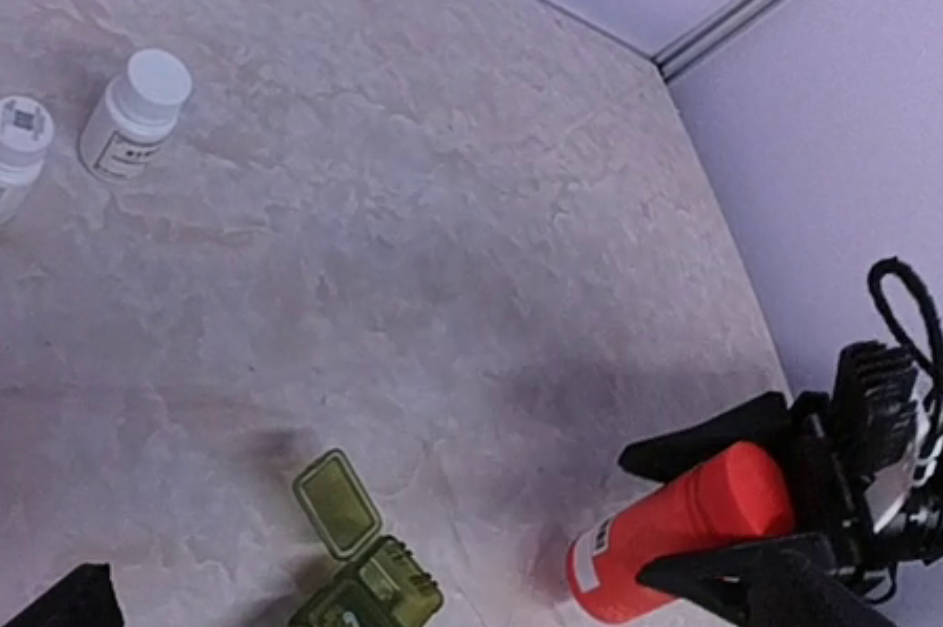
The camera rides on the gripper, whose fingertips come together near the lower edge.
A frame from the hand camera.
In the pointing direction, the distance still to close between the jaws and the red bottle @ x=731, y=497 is 5 in.
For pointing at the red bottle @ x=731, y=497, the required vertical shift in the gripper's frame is down.
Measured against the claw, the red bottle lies right.
